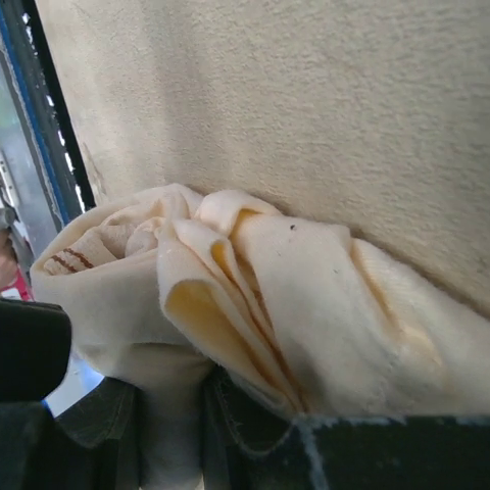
How far is the underwear at [293, 296] from my fingertips? Give it in mm. -> 78 mm
